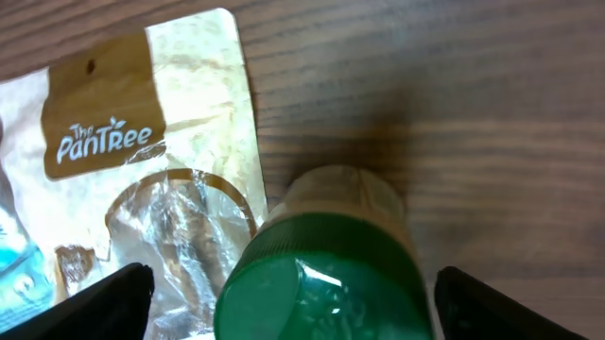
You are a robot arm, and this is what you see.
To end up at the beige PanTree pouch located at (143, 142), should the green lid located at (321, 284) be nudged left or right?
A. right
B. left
B
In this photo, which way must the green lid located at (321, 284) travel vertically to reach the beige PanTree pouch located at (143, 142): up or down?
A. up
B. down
A
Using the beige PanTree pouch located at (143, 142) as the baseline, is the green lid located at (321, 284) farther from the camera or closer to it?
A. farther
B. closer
B
